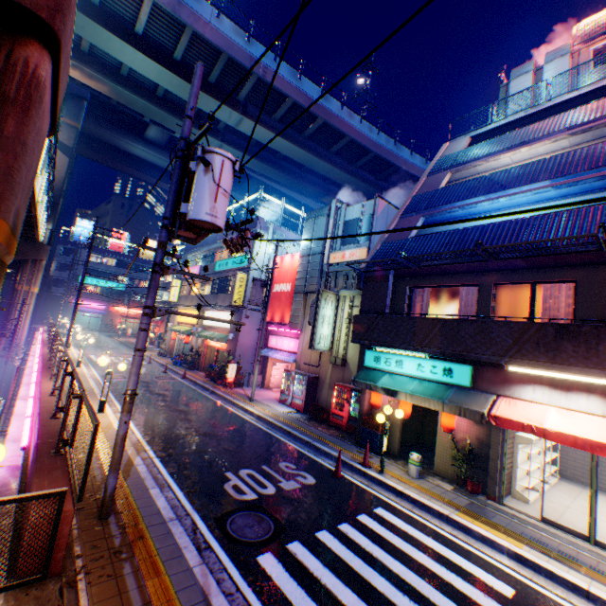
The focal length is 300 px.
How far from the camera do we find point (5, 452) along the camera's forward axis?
3736 millimetres

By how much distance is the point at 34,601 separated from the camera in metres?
3.94

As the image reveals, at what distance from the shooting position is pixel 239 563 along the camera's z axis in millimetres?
5574

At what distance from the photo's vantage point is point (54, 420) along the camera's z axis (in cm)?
779

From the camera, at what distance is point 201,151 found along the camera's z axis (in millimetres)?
6410

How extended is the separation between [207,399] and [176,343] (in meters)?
17.0

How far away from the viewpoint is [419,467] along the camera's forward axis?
1031 centimetres

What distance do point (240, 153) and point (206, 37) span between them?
1159 centimetres

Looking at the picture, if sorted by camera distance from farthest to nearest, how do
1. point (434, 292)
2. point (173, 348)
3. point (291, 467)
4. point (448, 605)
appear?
1. point (173, 348)
2. point (434, 292)
3. point (291, 467)
4. point (448, 605)

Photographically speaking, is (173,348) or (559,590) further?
(173,348)

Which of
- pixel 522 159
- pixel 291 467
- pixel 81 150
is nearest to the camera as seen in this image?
pixel 291 467

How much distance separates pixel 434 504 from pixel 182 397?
44.8ft

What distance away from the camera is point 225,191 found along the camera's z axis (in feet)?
21.2

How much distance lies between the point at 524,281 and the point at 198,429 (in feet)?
42.7

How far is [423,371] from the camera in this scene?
1117 cm

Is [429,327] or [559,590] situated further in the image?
[429,327]

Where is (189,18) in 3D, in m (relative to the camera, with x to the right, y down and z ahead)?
(-7.96, -20.01, 21.31)

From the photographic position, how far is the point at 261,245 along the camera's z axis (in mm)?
23297

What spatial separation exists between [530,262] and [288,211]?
154ft

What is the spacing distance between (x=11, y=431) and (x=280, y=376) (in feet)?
52.8

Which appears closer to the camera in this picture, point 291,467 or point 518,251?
point 518,251

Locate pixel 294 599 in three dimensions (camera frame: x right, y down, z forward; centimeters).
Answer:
(-15, 488, 498)

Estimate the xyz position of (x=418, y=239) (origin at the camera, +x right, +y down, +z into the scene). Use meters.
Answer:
(4.69, -2.61, 12.36)
